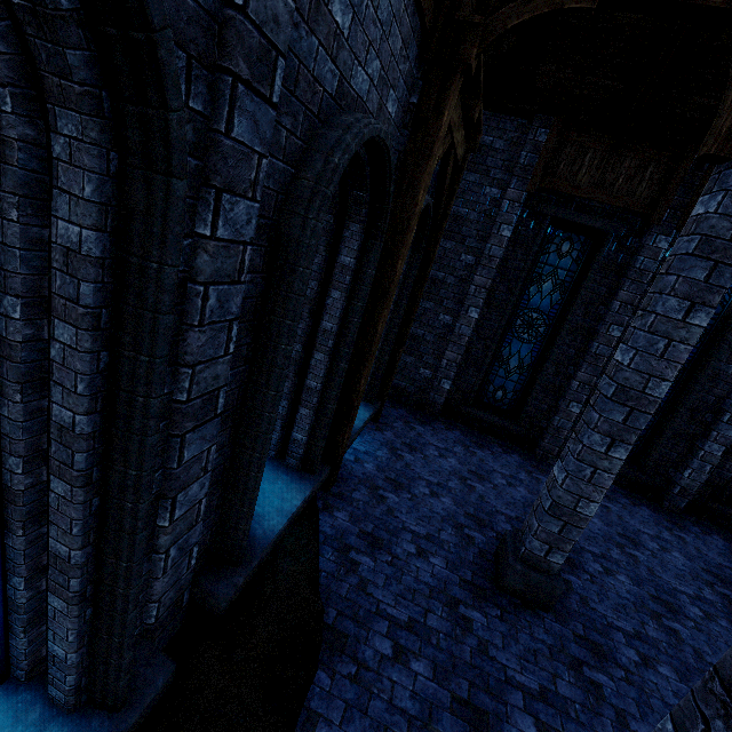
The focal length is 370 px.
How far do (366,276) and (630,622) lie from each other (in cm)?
601

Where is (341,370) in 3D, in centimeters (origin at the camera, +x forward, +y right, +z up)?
(461, -31, -5)

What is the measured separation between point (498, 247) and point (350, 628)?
25.6 feet

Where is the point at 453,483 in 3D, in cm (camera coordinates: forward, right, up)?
(713, 170, -228)

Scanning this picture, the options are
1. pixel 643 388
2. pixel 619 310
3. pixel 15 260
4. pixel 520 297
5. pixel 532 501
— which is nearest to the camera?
pixel 15 260

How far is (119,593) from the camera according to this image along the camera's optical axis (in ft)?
6.59

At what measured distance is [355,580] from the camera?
14.8ft

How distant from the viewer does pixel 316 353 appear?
4531 mm

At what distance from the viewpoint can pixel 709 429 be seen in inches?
320

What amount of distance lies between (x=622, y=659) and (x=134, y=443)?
6.09 metres

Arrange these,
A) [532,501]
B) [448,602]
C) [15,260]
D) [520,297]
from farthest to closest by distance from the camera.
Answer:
[520,297], [532,501], [448,602], [15,260]

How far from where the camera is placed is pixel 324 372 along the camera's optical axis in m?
4.58

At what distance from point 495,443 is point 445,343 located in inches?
113

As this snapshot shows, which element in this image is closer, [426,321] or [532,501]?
[532,501]

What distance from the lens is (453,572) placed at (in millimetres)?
5059

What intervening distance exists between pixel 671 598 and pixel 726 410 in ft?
14.7

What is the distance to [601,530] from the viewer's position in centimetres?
709

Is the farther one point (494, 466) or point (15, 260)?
point (494, 466)

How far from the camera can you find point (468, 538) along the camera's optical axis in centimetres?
579

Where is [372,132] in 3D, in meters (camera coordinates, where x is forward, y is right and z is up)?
(2.79, 0.05, 1.78)

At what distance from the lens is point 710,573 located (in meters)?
6.80

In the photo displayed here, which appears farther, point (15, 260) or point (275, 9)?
point (275, 9)

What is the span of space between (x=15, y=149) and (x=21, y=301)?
0.58 meters
